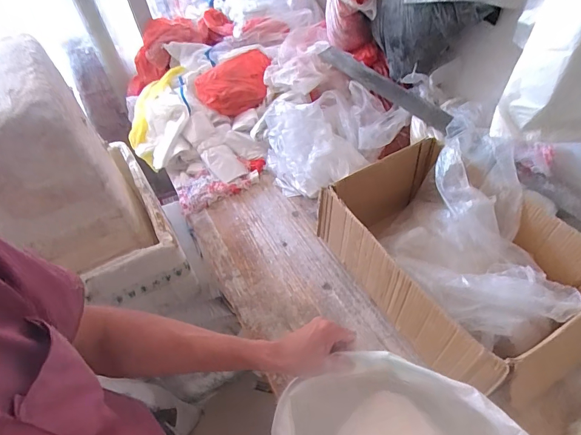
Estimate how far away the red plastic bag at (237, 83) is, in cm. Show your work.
Edges: (195, 94), (271, 61)
Actual size ≈ 29.8 cm
Apparent size = sqrt((271 - 195)^2 + (94 - 61)^2) = 83 px
Focal length ≈ 360 px
Depth = focal length * actual size / apparent size = 360 * 29.8 / 83 = 129.3 cm
